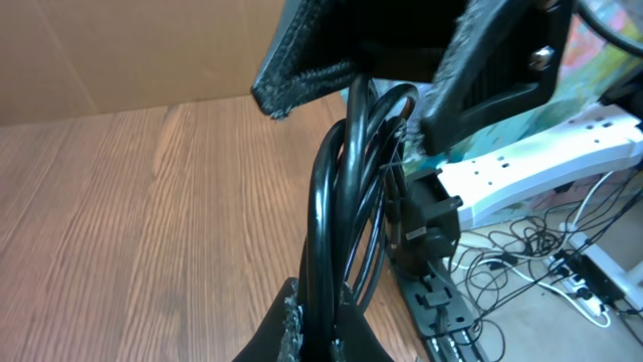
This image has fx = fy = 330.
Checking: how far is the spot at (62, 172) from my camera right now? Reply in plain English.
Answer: About 25.0 inches.
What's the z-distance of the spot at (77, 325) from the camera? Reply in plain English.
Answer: Estimated at 16.6 inches.
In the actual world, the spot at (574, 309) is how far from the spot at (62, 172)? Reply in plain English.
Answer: About 69.6 inches, straight-line.
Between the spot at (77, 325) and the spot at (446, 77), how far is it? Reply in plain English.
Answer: Around 20.9 inches.
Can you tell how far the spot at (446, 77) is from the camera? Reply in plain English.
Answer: Around 3.7 inches.
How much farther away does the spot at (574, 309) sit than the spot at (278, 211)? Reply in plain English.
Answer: 29.9 inches.
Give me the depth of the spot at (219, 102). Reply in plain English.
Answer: 32.0 inches, roughly.
